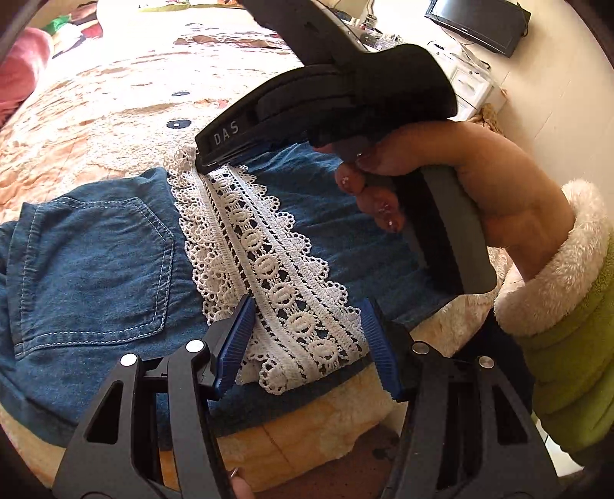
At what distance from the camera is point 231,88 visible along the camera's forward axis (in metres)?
0.313

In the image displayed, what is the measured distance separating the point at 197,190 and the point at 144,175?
0.052 metres

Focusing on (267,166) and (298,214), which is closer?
(298,214)

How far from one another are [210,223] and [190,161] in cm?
6.7

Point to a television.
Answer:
(480, 19)

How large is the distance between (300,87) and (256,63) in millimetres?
566

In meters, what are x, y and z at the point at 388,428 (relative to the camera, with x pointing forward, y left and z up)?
(0.127, -0.060, -0.134)

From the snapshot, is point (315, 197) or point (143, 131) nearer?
point (315, 197)

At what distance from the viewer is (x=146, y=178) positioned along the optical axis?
14.2 centimetres

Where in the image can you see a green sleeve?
(567,345)

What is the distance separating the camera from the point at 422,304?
0.461ft

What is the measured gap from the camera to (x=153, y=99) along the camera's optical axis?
24.8 centimetres

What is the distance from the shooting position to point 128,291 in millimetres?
98

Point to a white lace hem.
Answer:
(268, 261)

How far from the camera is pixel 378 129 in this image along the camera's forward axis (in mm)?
80

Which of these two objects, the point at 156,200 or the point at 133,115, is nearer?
the point at 156,200

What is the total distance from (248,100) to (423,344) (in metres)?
0.116

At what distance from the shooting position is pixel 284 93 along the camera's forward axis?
0.070m

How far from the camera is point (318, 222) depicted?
0.157 meters

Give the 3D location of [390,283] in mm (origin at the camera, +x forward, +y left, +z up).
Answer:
(144, -54, -25)
